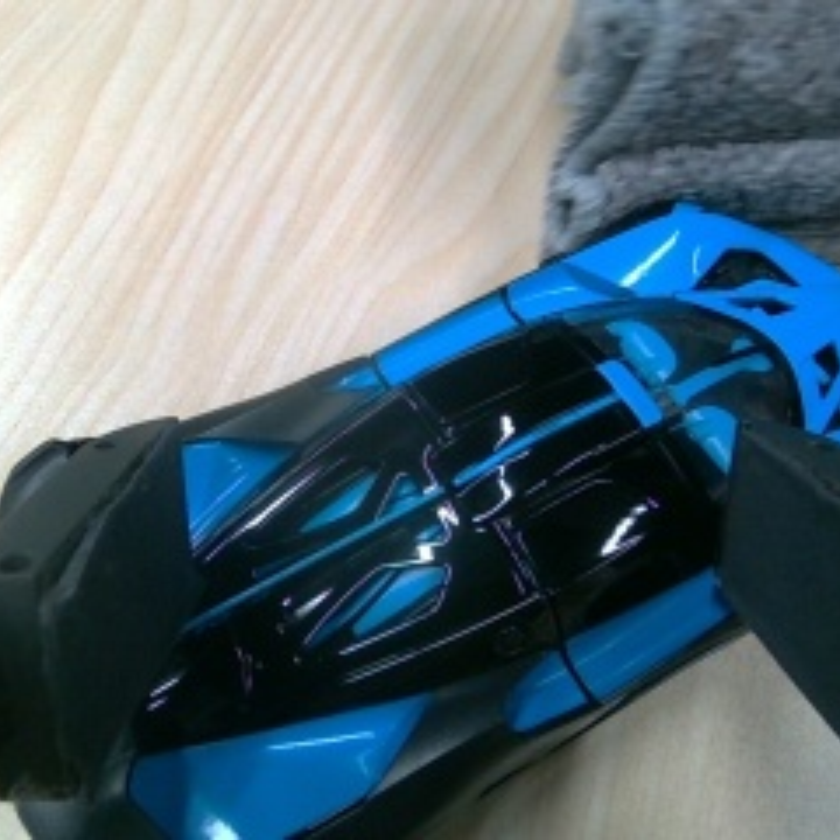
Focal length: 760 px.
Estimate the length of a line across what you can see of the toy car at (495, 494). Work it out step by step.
Physical size: about 5.6 cm
Opposite edges: (423, 329), (594, 720)
Size in the image = sqrt((594 - 423)^2 + (720 - 329)^2) = 427 px
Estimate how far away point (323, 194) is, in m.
0.176
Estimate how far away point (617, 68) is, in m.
0.147
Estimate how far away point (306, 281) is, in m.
0.163
